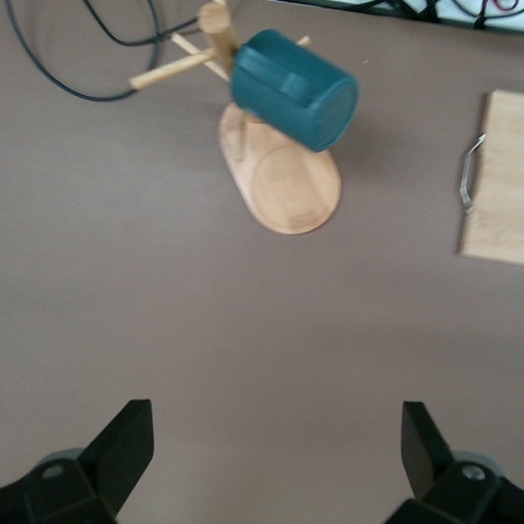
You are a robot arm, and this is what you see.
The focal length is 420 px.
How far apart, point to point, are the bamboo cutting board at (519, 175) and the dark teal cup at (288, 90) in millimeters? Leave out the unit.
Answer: 411
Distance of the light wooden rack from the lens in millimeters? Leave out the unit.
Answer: 616
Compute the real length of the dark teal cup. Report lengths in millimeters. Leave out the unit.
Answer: 118
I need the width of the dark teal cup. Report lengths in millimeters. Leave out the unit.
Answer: 69
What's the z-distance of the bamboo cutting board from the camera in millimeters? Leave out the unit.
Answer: 611
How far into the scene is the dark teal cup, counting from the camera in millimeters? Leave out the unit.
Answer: 360
